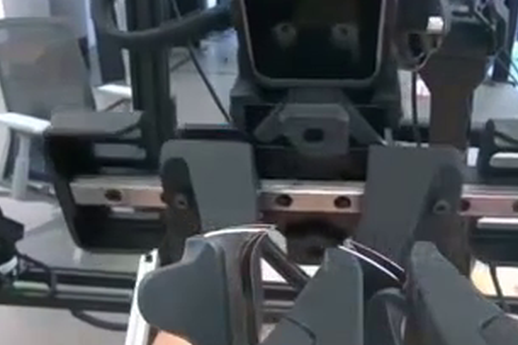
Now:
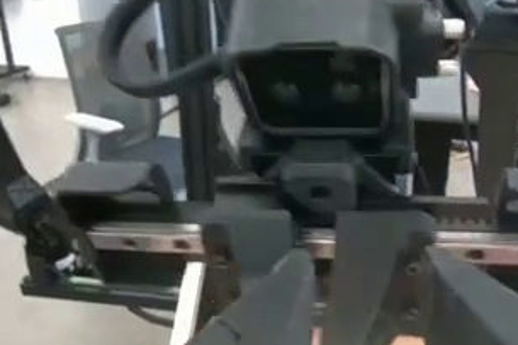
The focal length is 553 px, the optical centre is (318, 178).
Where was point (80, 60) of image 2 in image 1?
[8, 56]
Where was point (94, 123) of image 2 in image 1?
[25, 122]
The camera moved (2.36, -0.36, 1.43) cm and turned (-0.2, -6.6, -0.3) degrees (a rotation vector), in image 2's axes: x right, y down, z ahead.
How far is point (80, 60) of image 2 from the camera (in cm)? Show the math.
In image 1: (8, 56)
Lens distortion: small
Without the rotation = (8, 56) rotated by (0.2, 6.6, 0.3) degrees = (87, 59)
Disparity in x = 87 - 80 = 7 px, too small to triangulate
Depth: about 238.6 cm
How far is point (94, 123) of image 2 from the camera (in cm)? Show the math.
In image 1: (25, 122)
Lens distortion: small
Without the rotation = (25, 122) rotated by (0.2, 6.6, 0.3) degrees = (102, 122)
Disparity in x = 102 - 94 = 8 px, too small to triangulate
Depth: about 222.2 cm
